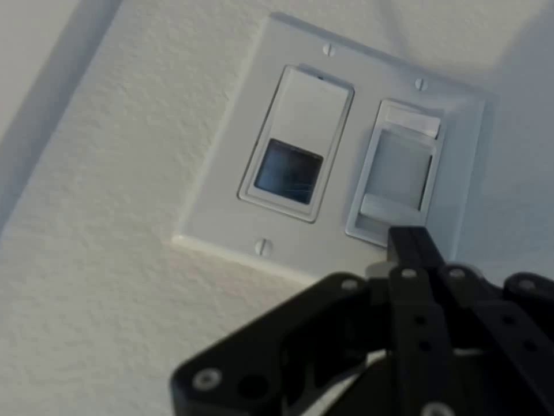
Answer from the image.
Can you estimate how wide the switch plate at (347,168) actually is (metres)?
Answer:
0.113 m
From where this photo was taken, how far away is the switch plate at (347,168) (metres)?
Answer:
0.184 m
